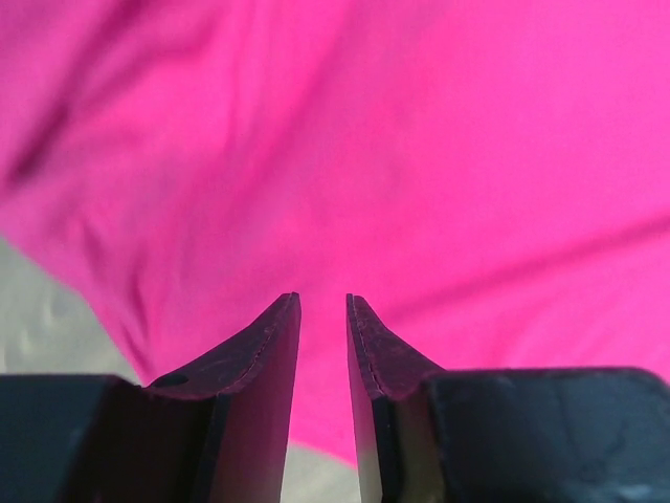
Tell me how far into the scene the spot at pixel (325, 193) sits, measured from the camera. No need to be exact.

~180 mm

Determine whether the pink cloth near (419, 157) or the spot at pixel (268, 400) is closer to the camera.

The spot at pixel (268, 400)

